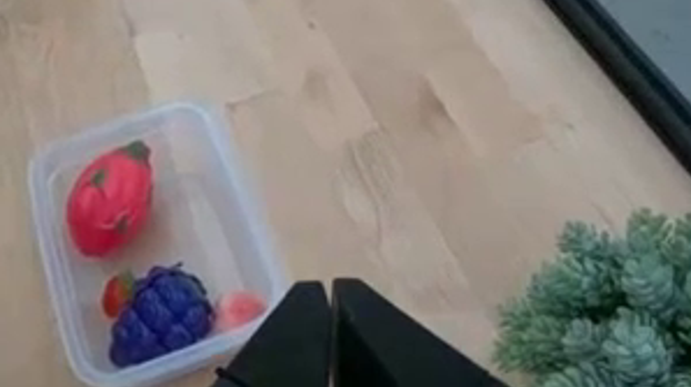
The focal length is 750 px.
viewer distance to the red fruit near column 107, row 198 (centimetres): 45
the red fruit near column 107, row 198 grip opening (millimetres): 51
